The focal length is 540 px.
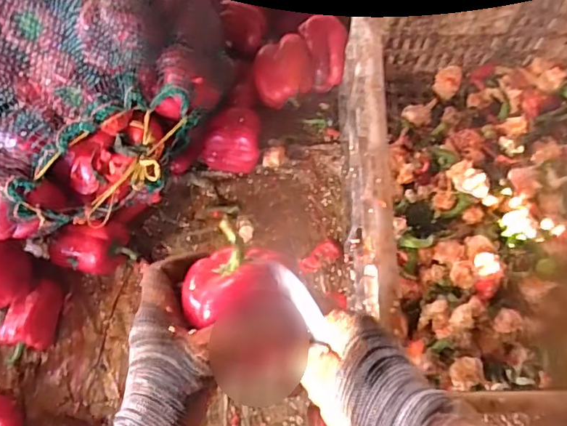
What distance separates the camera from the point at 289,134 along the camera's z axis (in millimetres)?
848

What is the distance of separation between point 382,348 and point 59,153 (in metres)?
0.49

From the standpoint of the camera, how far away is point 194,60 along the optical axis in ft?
2.21

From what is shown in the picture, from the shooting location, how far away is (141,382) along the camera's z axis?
0.33m

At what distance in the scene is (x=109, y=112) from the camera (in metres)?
0.65

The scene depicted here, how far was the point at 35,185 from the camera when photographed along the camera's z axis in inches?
25.69

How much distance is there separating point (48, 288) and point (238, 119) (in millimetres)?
360

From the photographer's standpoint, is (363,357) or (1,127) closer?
(363,357)

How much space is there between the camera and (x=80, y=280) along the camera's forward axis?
2.546 ft

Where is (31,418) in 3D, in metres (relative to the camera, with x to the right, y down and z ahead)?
(-0.346, 0.281, 0.727)

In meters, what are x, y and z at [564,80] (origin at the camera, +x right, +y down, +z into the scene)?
(0.399, -0.189, 0.771)

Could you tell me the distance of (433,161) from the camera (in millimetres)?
745

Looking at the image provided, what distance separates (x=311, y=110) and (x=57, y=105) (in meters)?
0.38

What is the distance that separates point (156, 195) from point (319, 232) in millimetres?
243

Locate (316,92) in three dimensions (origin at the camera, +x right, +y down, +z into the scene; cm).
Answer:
(5.2, -19.2, 85.5)

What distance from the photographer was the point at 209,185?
0.83m

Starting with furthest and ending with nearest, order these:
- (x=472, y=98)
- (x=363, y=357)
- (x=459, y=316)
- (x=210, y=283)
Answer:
(x=472, y=98) > (x=459, y=316) > (x=210, y=283) > (x=363, y=357)

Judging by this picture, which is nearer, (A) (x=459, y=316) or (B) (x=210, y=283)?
(B) (x=210, y=283)

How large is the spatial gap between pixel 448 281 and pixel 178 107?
40.3 cm

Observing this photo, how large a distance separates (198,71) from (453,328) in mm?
444

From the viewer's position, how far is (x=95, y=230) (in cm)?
70.7

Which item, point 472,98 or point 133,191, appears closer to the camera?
point 133,191

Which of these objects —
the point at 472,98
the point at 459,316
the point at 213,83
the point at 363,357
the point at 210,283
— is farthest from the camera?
the point at 472,98
